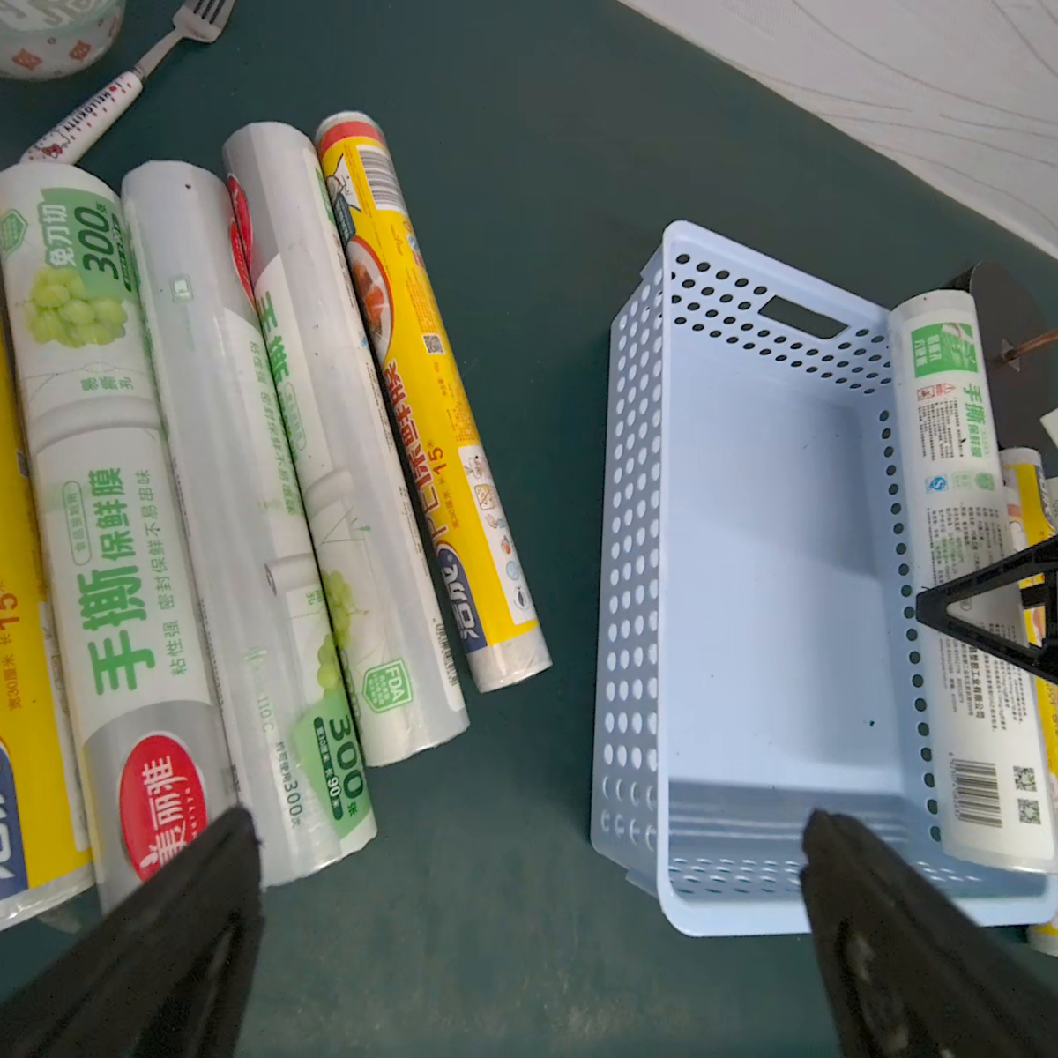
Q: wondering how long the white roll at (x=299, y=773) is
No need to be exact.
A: 30 centimeters.
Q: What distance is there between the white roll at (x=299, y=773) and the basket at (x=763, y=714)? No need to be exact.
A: 27 centimeters.
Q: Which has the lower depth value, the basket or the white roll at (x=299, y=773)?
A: The white roll.
